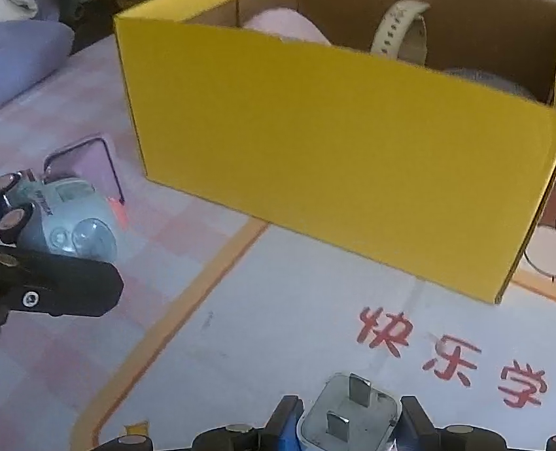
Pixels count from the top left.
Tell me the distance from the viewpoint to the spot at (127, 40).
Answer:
249 mm
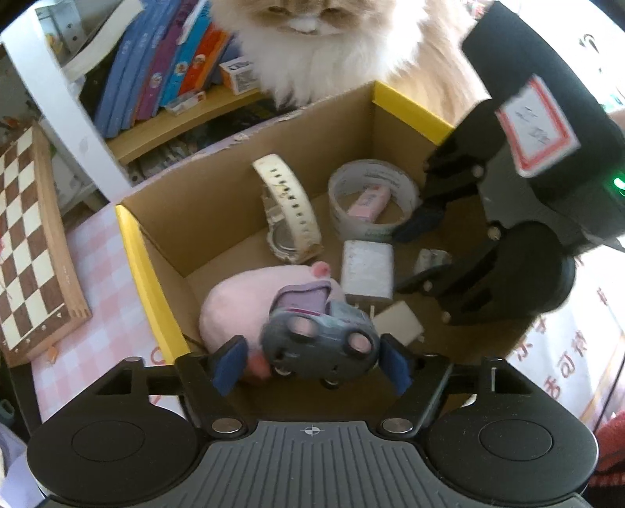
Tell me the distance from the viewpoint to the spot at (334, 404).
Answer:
206 mm
